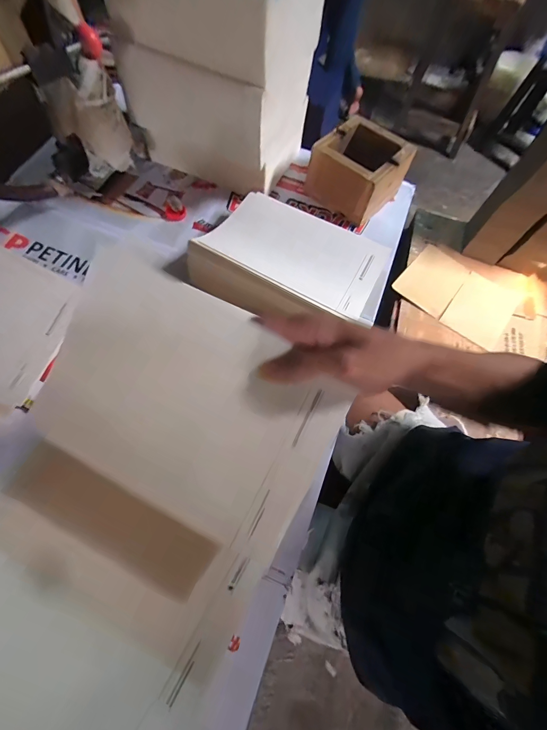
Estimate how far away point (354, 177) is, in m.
0.48
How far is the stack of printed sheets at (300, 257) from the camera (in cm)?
45.0
